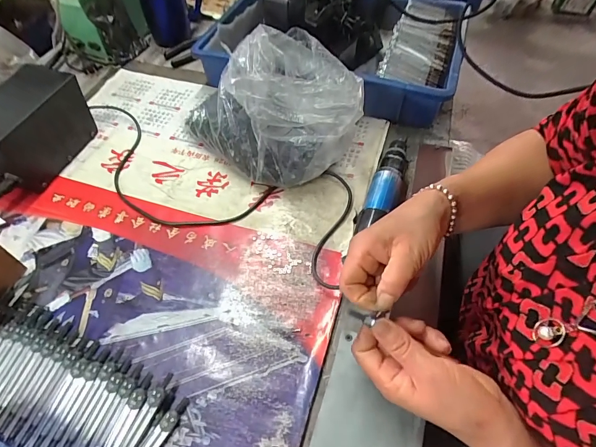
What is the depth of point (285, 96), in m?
0.460
